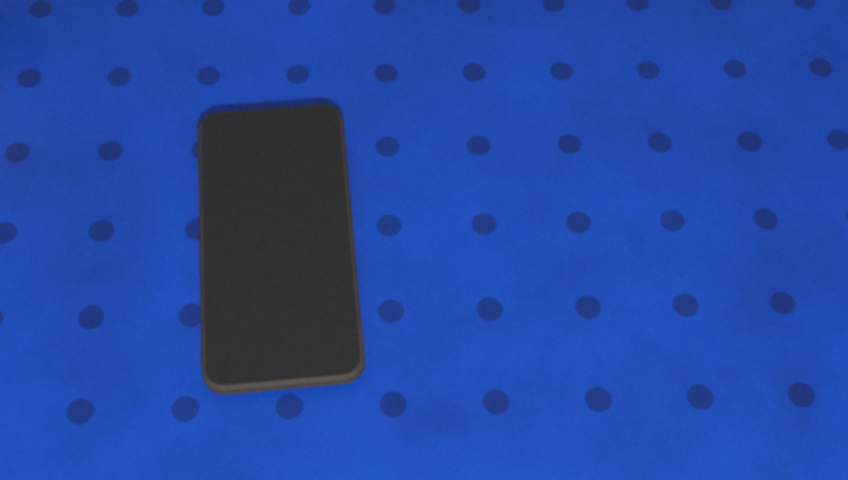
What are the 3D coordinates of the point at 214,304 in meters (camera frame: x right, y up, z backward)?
(-0.093, -0.029, -0.523)

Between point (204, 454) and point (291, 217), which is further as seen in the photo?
point (291, 217)

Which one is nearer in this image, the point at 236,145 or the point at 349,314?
the point at 349,314

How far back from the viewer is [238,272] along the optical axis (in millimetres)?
531

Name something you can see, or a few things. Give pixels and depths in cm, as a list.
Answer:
- phone [277,251]: 53.7 cm

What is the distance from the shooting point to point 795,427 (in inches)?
20.04

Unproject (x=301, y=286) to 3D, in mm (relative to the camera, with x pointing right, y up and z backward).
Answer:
(-55, -21, -528)

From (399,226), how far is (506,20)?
0.137 meters

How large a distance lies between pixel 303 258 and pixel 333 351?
48mm

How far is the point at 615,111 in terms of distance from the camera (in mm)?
590

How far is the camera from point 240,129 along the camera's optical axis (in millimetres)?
569

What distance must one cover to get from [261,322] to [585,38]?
0.229m

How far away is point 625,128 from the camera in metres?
0.585

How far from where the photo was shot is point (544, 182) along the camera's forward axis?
568mm

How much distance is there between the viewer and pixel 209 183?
1.817ft

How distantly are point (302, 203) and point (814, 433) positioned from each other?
9.81 inches

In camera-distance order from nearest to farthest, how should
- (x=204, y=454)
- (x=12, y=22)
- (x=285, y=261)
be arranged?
(x=204, y=454)
(x=285, y=261)
(x=12, y=22)

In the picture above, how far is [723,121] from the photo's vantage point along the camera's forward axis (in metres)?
0.588
